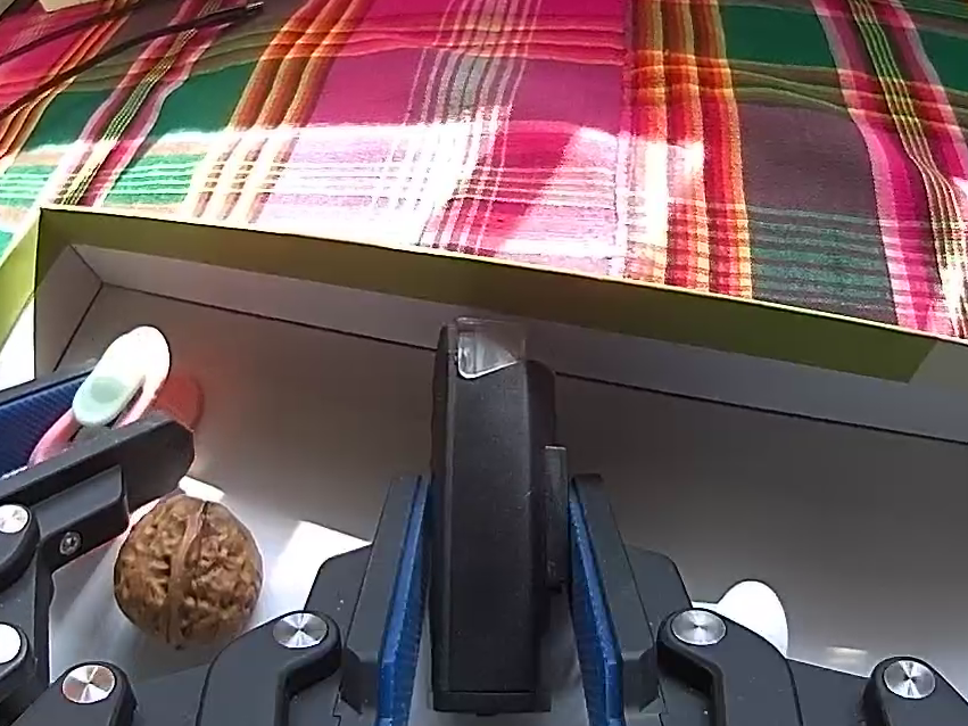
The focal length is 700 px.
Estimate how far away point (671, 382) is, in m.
0.132
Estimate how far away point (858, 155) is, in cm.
16.8
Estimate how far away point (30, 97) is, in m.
0.234
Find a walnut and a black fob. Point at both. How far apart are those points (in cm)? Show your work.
Walnut: pixel (188, 567), depth ≈ 11.0 cm
Black fob: pixel (489, 513), depth ≈ 10.6 cm
Offset in the image plane ≈ 5.5 cm
Depth offset = 11.0 - 10.6 = 0.4 cm
Total distance = √(offset in the image plane² + depth offset²) = √(5.5² + 0.4²) = 5.5 cm
